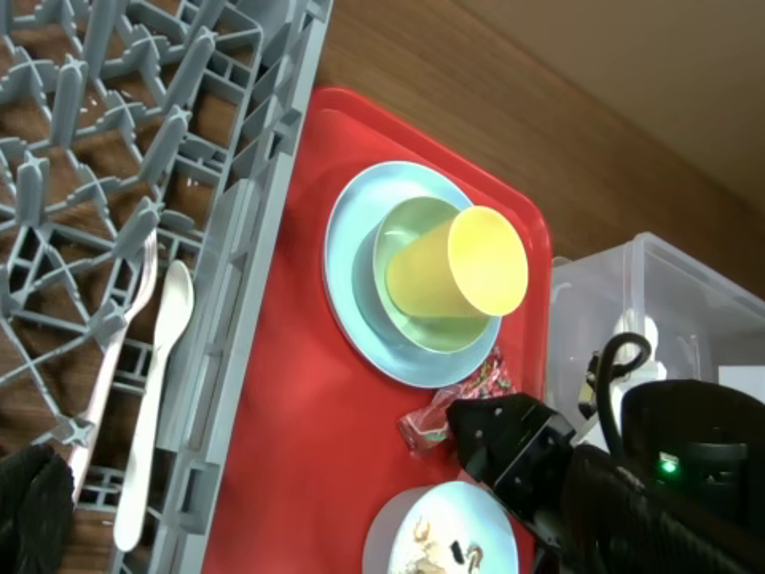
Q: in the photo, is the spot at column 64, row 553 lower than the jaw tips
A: Yes
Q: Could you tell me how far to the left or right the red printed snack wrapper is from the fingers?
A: Right by 147 millimeters
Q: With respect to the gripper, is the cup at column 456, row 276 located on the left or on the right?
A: Right
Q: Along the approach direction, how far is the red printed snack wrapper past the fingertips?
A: Approx. 294 millimeters
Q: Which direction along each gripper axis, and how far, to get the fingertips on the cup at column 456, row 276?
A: Right by 90 millimeters, down by 68 millimeters and forward by 233 millimeters
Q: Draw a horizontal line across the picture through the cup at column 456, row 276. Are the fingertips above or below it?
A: Below
